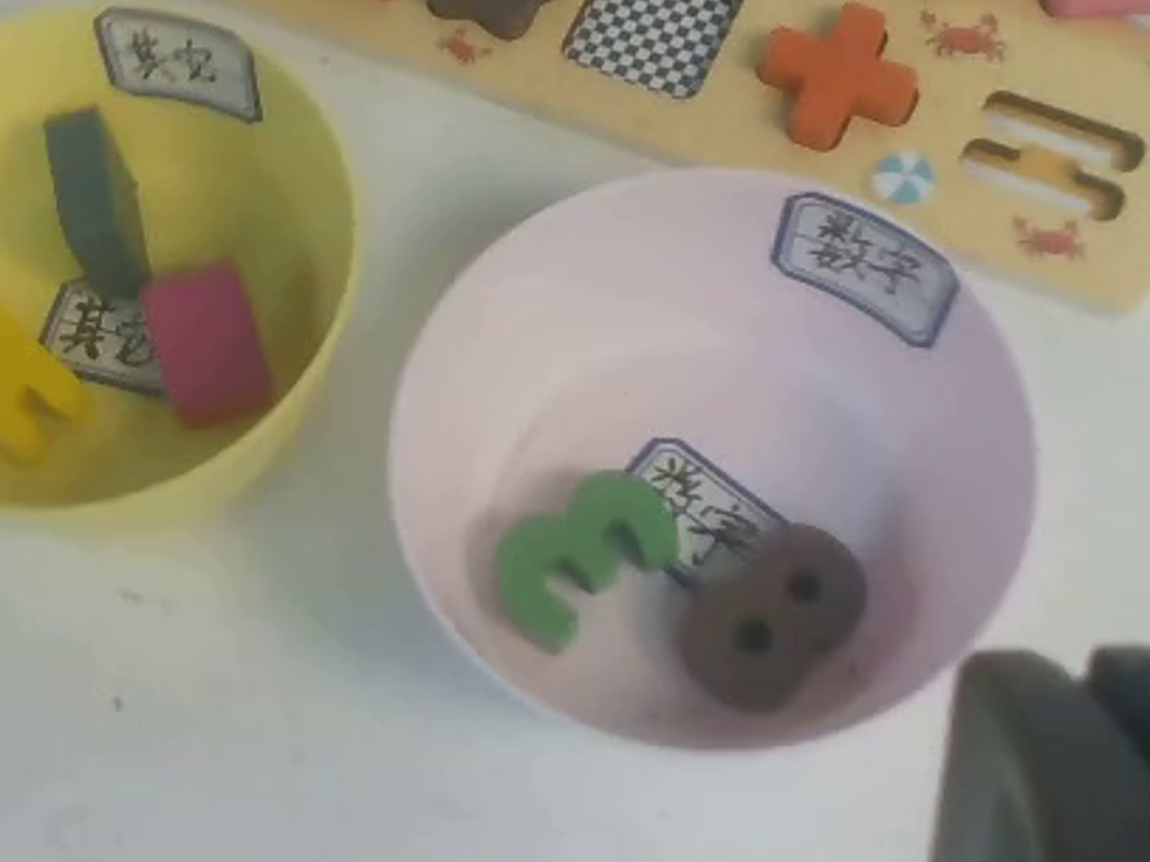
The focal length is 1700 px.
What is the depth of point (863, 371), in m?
0.354
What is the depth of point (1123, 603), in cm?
34.2
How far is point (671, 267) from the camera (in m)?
0.355
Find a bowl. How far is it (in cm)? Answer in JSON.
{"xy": [572, 360], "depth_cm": 36.5}
